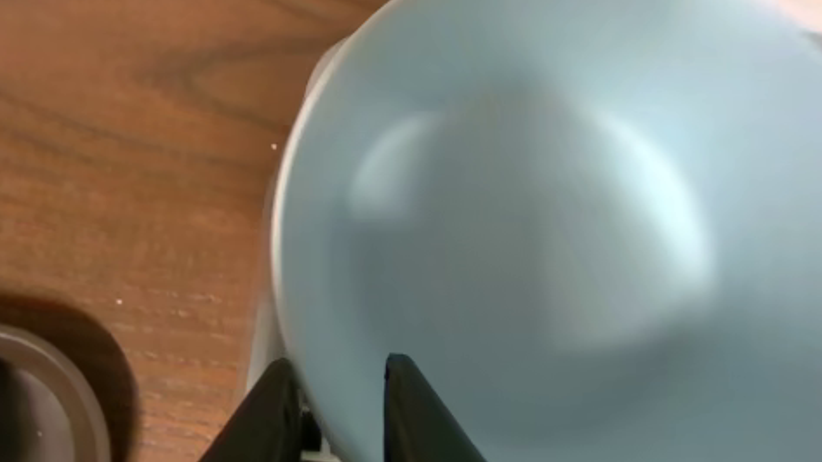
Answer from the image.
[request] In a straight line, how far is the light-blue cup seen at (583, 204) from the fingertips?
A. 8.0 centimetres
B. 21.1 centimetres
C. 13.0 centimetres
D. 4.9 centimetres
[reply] A
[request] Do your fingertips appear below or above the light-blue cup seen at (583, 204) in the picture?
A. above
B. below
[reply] B
